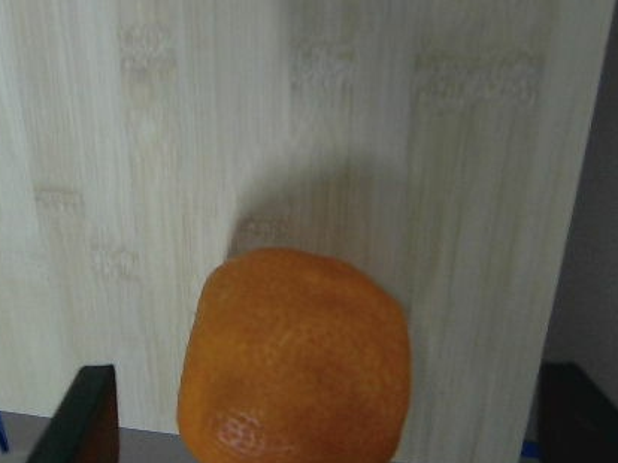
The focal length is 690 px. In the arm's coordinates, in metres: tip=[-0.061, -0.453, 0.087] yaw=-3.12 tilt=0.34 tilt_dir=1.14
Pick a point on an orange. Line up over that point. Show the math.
Orange: pixel (296, 389)
Where the gripper would land: (342, 203)
Gap right in the picture ≈ -0.009 m
Gap up in the picture ≈ -0.027 m
Picture right, in the arm's axes = (cos(yaw), sin(yaw)) = (cos(-3.12), sin(-3.12)) = (-1.000, -0.022)
Picture up, in the arm's axes = (-sin(yaw), cos(yaw)) = (0.022, -1.000)
Move = gap right × picture right + gap up × picture up = -0.009 × (-1.000, -0.022) + (-0.027) × (0.022, -1.000) = (0.008, 0.027) m
Goal = tip + move = (-0.061, -0.453) + (0.008, 0.027) = (-0.053, -0.426) m
Length of the move = √(0.008² + 0.027²) = 0.028 m
Lined up to begin with (within 0.02 m)? 0.028 ≥ 0.02, so no
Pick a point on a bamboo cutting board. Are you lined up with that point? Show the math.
Bamboo cutting board: pixel (193, 18)
Where the gripper would land: (342, 203)
Gap right in the picture ≈ -0.047 m
Gap up in the picture ≈ 0.065 m
Picture right, in the arm's axes = (cos(yaw), sin(yaw)) = (cos(-3.12), sin(-3.12)) = (-1.000, -0.022)
Picture up, in the arm's axes = (-sin(yaw), cos(yaw)) = (0.022, -1.000)
Move = gap right × picture right + gap up × picture up = -0.047 × (-1.000, -0.022) + 0.065 × (0.022, -1.000) = (0.048, -0.064) m
Goal = tip + move = (-0.061, -0.453) + (0.048, -0.064) = (-0.013, -0.517) m
Length of the move = √(0.048² + (-0.064)²) = 0.080 m
Lined up (within 0.02 m)? 0.080 ≥ 0.02, so no
